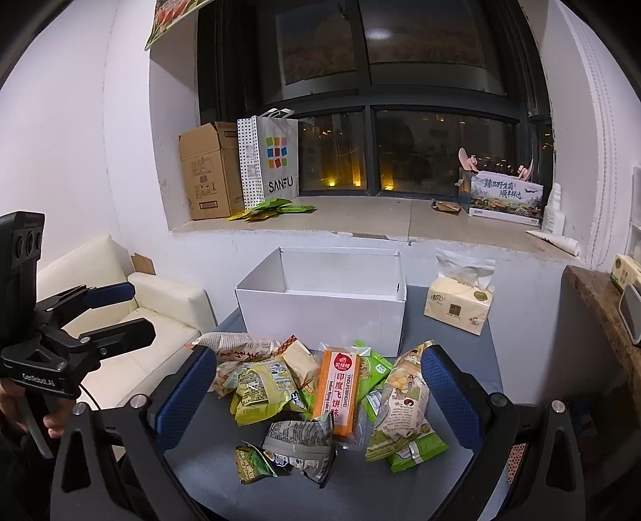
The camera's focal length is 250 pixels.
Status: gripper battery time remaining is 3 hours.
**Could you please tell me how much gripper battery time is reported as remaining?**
The reported gripper battery time remaining is 3 hours.

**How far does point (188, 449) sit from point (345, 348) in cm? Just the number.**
28.4

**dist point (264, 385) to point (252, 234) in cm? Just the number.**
52.9

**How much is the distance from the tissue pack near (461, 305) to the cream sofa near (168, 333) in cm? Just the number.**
103.5

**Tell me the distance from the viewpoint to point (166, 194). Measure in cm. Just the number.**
83.5

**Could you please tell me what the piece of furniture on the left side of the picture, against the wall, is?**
It is a cream-coloured sofa or armchair.

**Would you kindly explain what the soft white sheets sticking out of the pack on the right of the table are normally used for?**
They are tissues, normally used for wiping hands, faces or small spills.

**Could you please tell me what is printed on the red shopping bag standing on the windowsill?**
The shopping bag is actually white rather than red, and it has a grid of colourful squares with the word "SANFU" below it.

